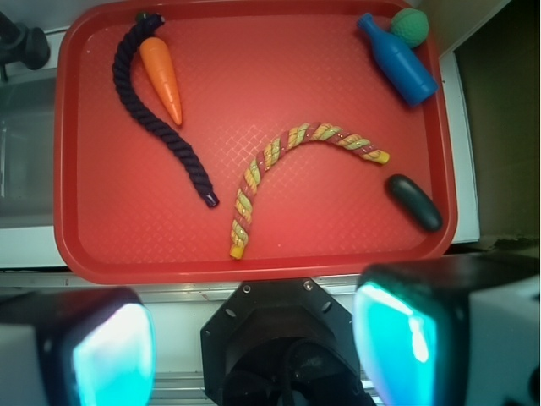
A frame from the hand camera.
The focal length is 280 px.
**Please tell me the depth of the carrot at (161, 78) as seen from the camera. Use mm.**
Somewhere near 274 mm.

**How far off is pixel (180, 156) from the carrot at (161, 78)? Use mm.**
~81 mm

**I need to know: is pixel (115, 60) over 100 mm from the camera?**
yes

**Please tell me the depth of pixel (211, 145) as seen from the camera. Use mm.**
283 mm, roughly.

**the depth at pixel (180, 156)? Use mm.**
About 275 mm from the camera.

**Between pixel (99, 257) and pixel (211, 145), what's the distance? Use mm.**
About 160 mm, straight-line.

